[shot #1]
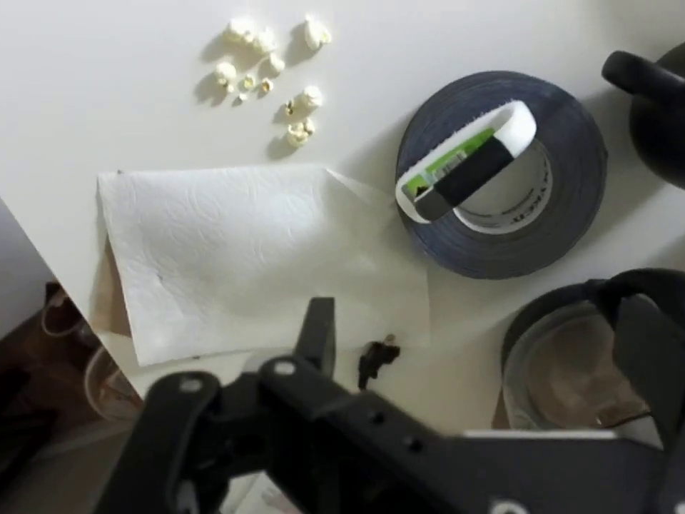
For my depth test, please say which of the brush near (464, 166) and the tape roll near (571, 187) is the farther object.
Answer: The tape roll
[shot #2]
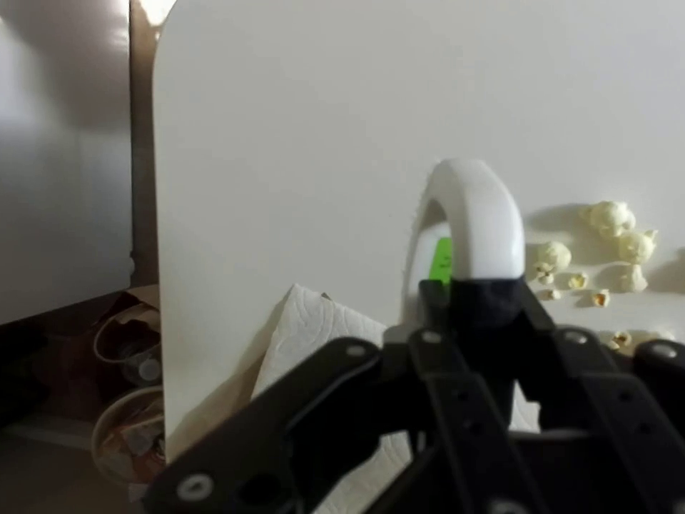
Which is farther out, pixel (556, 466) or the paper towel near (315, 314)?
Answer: The paper towel near (315, 314)
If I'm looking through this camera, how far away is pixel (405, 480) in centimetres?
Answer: 8.5 cm
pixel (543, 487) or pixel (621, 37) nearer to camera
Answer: Pixel (543, 487)
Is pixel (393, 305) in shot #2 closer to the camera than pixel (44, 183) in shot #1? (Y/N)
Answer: Y
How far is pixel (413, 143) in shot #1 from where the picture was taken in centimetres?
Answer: 37.5 cm
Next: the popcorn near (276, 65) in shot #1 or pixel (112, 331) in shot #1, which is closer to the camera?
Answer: The popcorn near (276, 65) in shot #1
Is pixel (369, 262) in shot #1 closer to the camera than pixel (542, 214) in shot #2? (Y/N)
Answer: N
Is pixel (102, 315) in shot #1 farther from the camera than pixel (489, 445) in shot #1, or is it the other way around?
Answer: Pixel (102, 315) in shot #1
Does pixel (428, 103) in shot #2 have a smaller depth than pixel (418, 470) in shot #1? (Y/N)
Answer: N
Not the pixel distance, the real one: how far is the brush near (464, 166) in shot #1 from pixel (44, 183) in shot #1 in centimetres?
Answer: 36.4 cm
